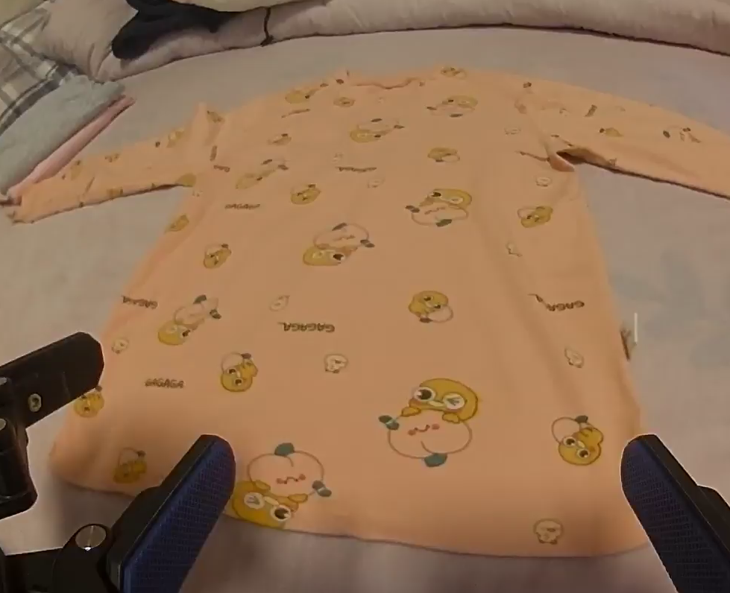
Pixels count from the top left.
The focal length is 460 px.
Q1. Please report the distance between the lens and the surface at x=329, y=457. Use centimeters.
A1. Close to 22.2 cm.

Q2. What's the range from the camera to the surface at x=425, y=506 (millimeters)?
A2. It's 196 mm away.

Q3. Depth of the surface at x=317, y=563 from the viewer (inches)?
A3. Close to 7.4 in.

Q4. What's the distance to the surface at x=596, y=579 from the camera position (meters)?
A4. It's 0.154 m away.

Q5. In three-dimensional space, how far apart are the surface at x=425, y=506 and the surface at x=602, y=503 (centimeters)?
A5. About 8.4 cm apart.

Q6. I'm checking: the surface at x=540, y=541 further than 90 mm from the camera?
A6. Yes

